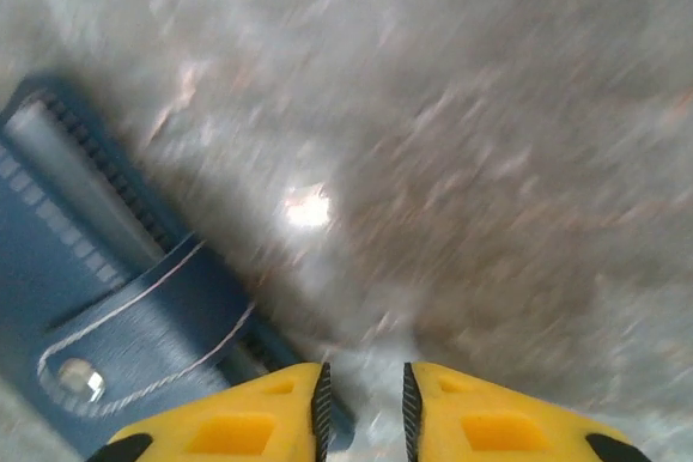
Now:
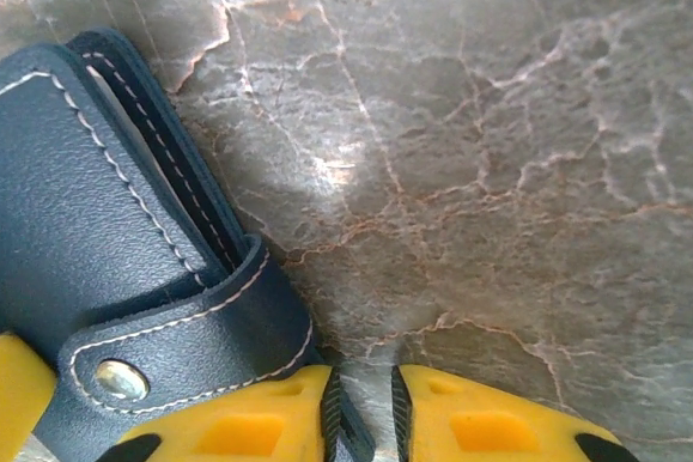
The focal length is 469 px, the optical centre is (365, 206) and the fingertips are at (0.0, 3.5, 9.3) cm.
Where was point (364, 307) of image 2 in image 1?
[355, 302]
